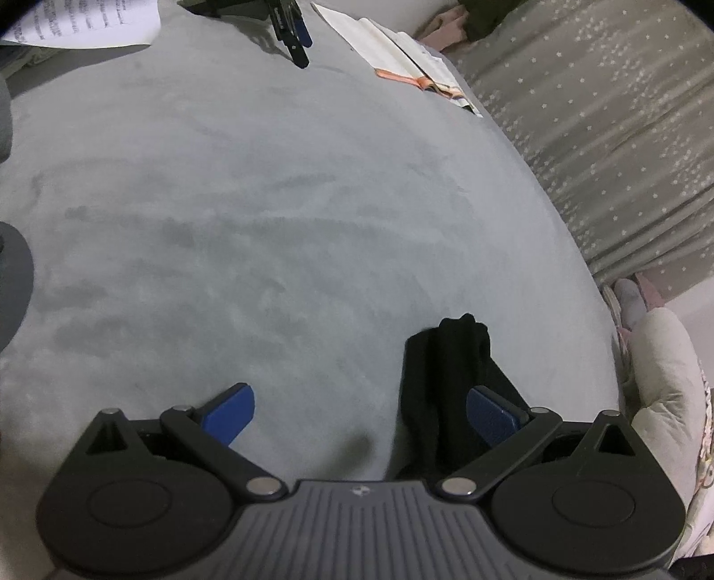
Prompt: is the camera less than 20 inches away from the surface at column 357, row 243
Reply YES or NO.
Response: YES

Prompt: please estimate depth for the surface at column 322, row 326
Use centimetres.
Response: Approximately 20.1 centimetres

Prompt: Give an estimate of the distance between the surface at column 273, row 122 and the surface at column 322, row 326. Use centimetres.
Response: Approximately 19.5 centimetres

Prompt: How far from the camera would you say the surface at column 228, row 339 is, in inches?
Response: Approximately 6.3 inches

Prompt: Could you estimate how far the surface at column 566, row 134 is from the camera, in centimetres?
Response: Approximately 162.1 centimetres

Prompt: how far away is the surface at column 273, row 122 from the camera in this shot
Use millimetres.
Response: Approximately 258 millimetres

